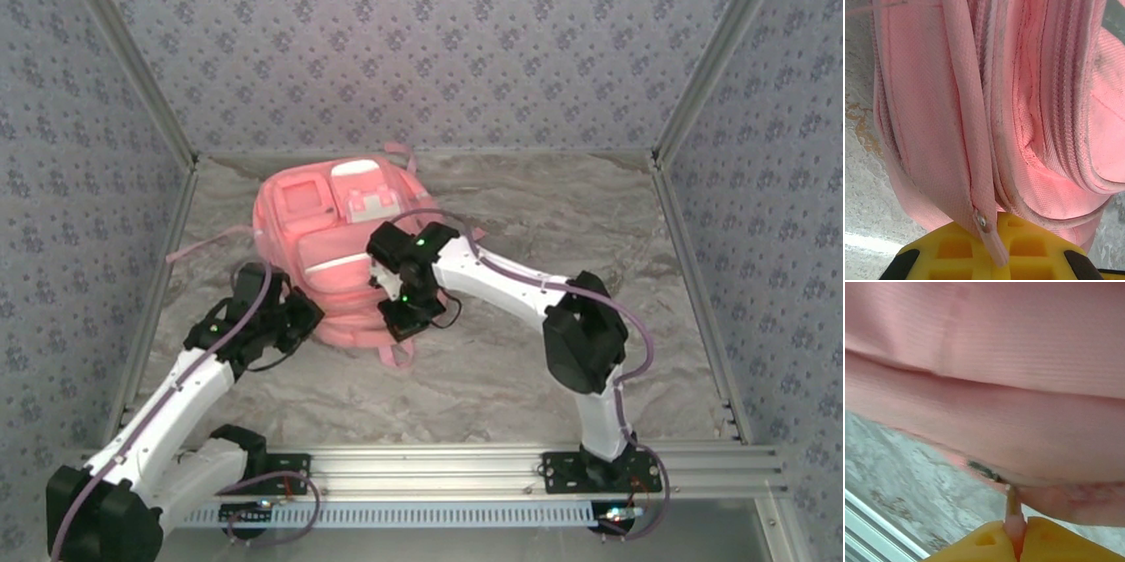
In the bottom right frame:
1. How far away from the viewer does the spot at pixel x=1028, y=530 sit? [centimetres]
8.3
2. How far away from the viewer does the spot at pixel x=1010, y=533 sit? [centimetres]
8.2
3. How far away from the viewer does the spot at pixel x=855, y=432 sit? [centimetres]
23.9
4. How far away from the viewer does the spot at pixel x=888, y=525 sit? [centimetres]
26.9
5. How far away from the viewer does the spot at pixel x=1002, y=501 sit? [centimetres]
21.5
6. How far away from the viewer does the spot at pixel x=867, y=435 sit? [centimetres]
23.6
